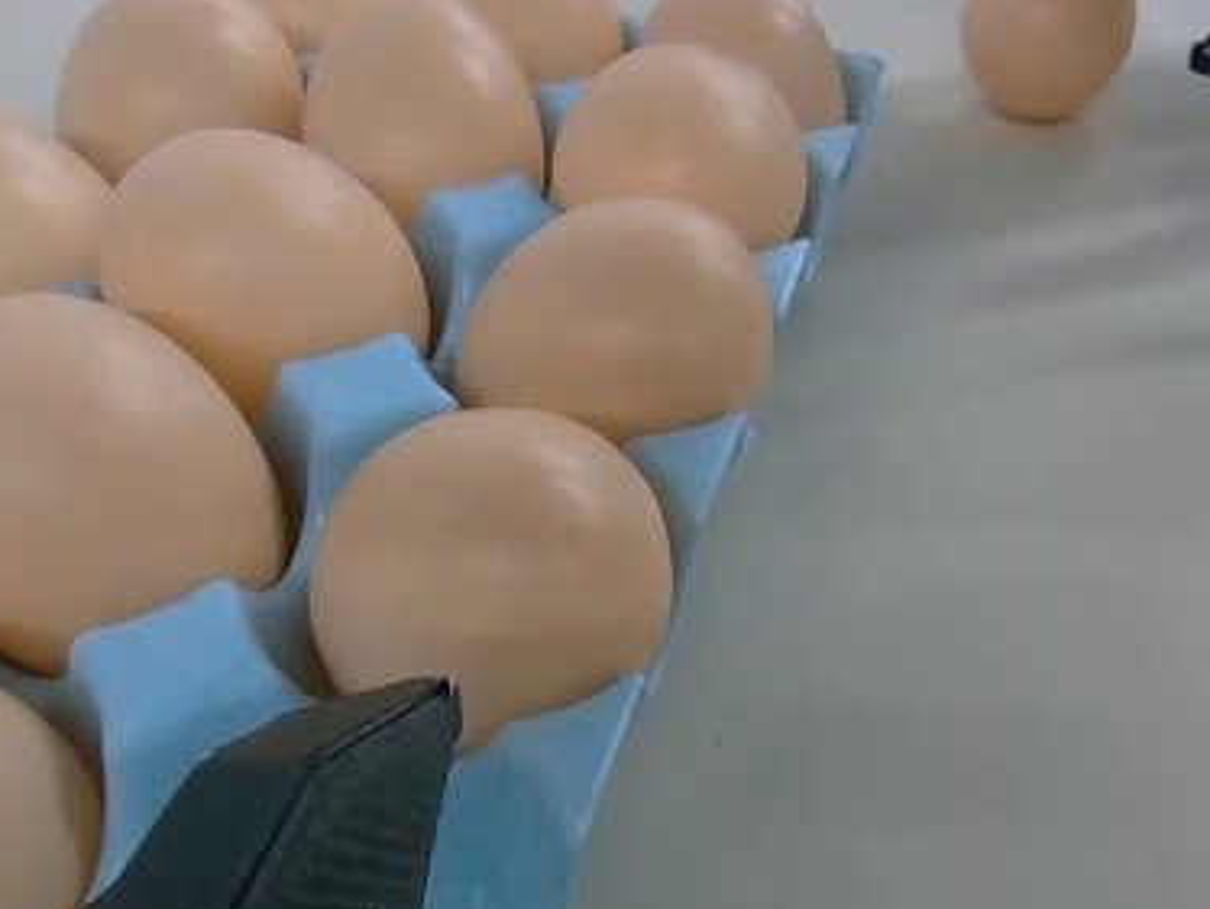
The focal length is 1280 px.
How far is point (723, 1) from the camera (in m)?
0.230
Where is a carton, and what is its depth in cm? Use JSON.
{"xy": [525, 810], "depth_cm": 12.9}
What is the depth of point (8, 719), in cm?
12.2
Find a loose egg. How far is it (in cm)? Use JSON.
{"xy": [1049, 24], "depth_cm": 27.9}
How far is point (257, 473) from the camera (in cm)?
14.8
